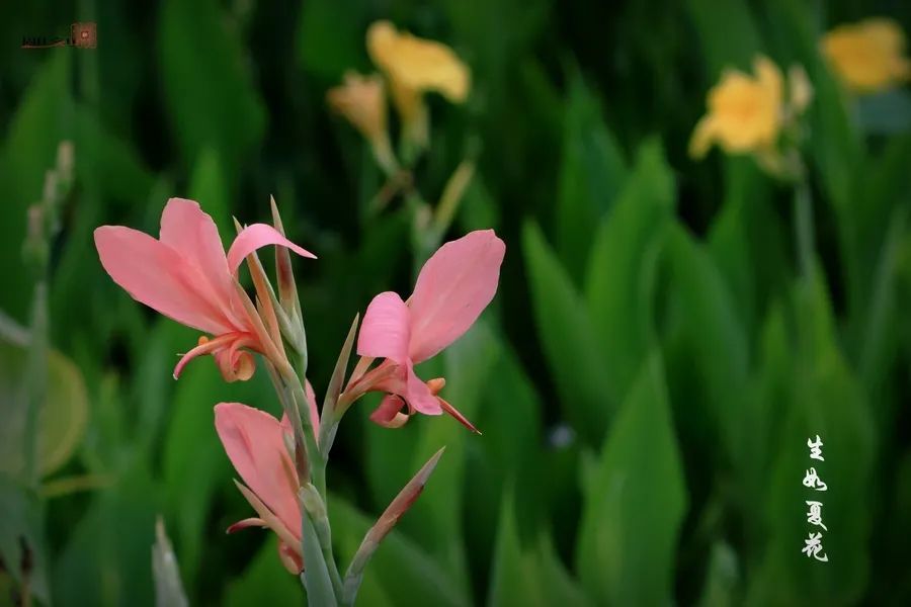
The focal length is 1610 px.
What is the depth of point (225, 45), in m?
1.79
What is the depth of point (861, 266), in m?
1.79
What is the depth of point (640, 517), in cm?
131.2
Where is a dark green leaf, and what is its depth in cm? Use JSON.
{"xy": [567, 340], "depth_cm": 151.6}
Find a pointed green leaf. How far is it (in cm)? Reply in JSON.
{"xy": [630, 267], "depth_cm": 154.8}
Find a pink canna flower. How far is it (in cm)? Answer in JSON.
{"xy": [192, 279], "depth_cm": 64.5}
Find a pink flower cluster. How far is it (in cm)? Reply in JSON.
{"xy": [241, 332], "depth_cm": 65.5}
